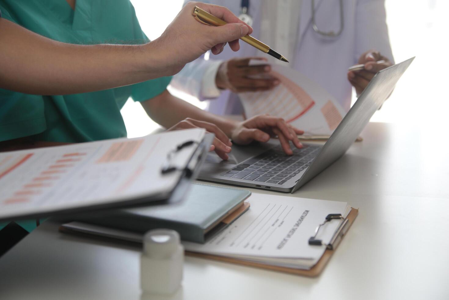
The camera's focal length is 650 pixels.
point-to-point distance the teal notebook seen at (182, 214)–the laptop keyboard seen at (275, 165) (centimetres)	33.3
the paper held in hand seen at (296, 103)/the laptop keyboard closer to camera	laptop keyboard
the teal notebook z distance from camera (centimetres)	71.8
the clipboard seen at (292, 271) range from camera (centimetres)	67.9
